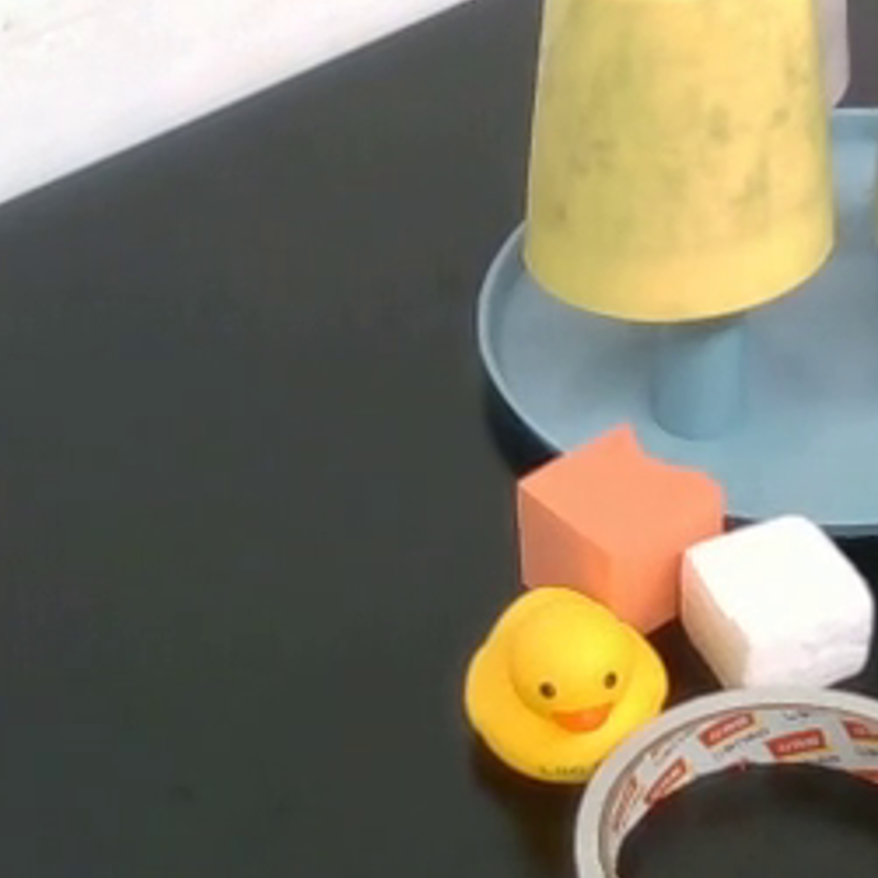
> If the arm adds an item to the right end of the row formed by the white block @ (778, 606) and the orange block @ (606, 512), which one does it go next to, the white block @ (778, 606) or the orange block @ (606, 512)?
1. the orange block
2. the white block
2
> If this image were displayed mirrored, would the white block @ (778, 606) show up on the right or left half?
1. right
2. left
2
